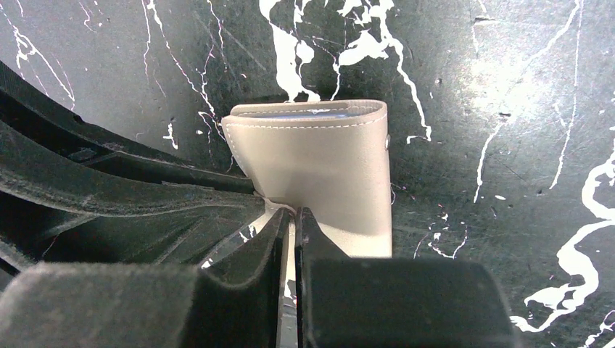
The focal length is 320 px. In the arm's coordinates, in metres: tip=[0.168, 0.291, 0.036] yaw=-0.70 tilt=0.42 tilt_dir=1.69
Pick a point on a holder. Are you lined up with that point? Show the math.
Holder: at (319, 159)
Going straight down, the gripper lands at: (306, 186)
Error right in the picture ≈ 0.012 m
Error up in the picture ≈ 0.030 m
Picture right, in the arm's axes = (cos(yaw), sin(yaw)) = (cos(-0.70), sin(-0.70)) = (0.765, -0.644)
Picture up, in the arm's axes = (-sin(yaw), cos(yaw)) = (0.644, 0.765)
Move = error right · picture right + error up · picture up = 0.012 · (0.765, -0.644) + 0.030 · (0.644, 0.765) = (0.029, 0.015) m
Target = tip + move = (0.168, 0.291) + (0.029, 0.015) = (0.197, 0.306) m
Length of the move = √(0.029² + 0.015²) = 0.033 m
Lined up (within 0.02 m)? 0.033 ≥ 0.02, so no
